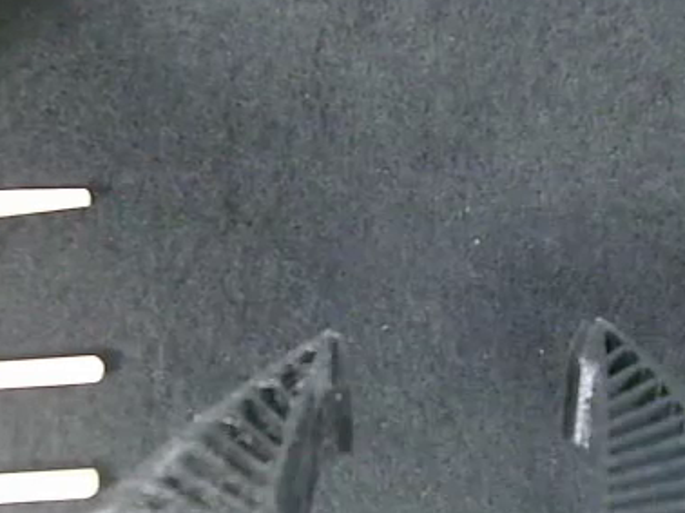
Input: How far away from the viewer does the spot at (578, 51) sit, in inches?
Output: Depth: 7.0 inches.
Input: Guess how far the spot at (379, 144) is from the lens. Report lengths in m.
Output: 0.179 meters or so.
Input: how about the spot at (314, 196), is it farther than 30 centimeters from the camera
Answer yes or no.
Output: no
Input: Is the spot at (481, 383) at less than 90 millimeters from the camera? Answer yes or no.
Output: no
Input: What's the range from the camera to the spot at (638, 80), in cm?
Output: Roughly 17.5 centimeters.
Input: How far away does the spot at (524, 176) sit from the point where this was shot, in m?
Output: About 0.175 meters.
